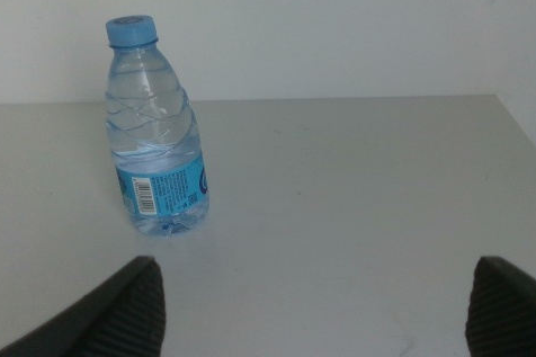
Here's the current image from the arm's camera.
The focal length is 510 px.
The bottle at column 152, row 131 is smaller than the cap at column 130, row 29 in real life: true or false? Format: JSON
Answer:
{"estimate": "false"}
If the robot turns its camera a little to the right, does the cap at column 130, row 29 move toward the middle of the view? Format: JSON
Answer:
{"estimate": "no"}
A card covers exactly one half of the image, left or right. Which half must it be if the bottle at column 152, row 131 is showing? Format: JSON
Answer:
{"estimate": "right"}
Could a hand that only just wraps around the cap at column 130, row 29 manage to wrap around the bottle at column 152, row 131? Format: JSON
Answer:
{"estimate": "no"}
If the picture were flipped upside down, would the bottle at column 152, row 131 be above the cap at column 130, row 29? Format: JSON
Answer:
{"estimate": "yes"}
